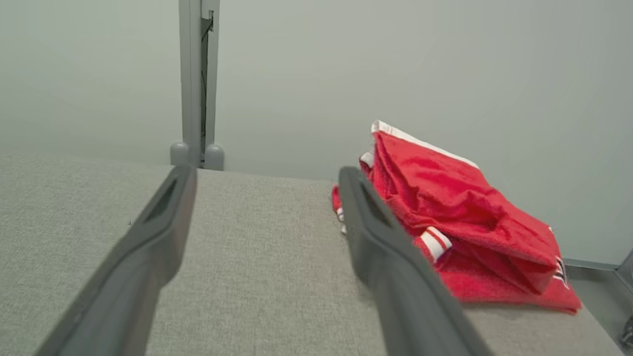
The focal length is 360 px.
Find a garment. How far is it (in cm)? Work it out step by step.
Location: (457, 226)
Endpoints: (372, 154), (563, 312)
Apparent span = √((563 - 372)² + (312 - 154)²) = 248 px
Physical span ≈ 22.2 cm
Distance from the camera = focal length × physical span / apparent span = 360 × 22.2 / 248 = 32.2 cm
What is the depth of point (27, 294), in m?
0.263
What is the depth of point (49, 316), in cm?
25.0
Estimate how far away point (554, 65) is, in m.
0.629
